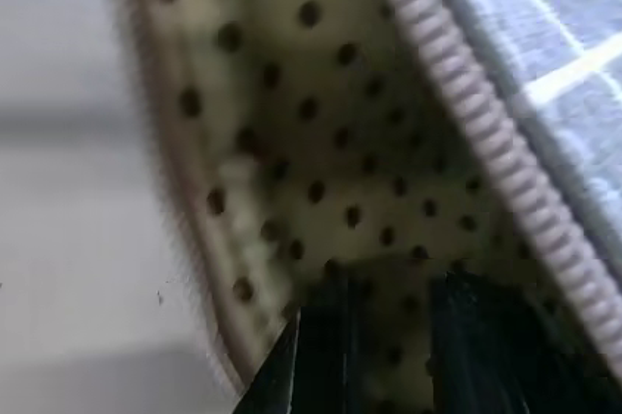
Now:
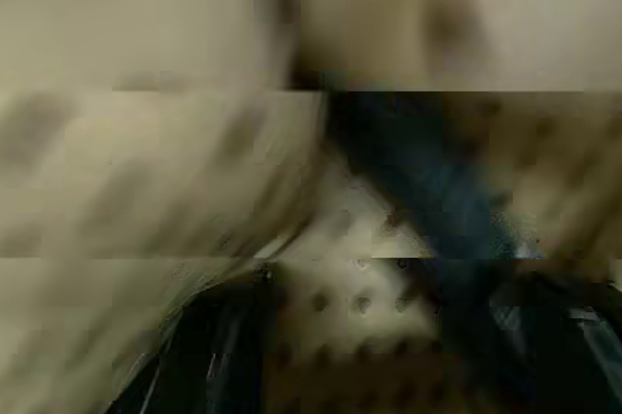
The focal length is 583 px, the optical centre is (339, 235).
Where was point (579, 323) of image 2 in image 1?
on the gripper
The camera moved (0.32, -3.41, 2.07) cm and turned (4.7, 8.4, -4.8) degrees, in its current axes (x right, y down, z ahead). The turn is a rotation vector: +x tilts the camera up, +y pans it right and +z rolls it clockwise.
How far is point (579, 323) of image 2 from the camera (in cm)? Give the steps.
In image 1: it moves with the camera, so can't triangulate
Depth: about 7.2 cm
